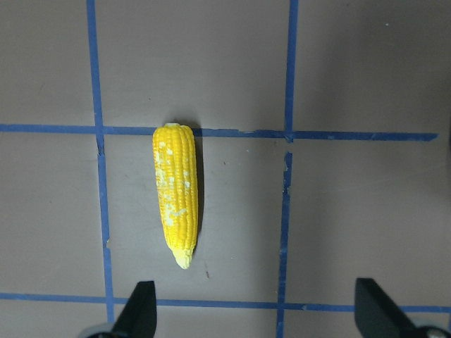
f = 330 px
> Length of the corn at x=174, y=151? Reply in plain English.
Lengthwise, the corn at x=174, y=151 comes in at around 18.2 centimeters.
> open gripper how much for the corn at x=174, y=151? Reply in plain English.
Measured across, the corn at x=174, y=151 comes to 4.5 centimeters.
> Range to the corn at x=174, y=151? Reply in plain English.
The corn at x=174, y=151 lies at roughly 36.5 centimeters from the camera.
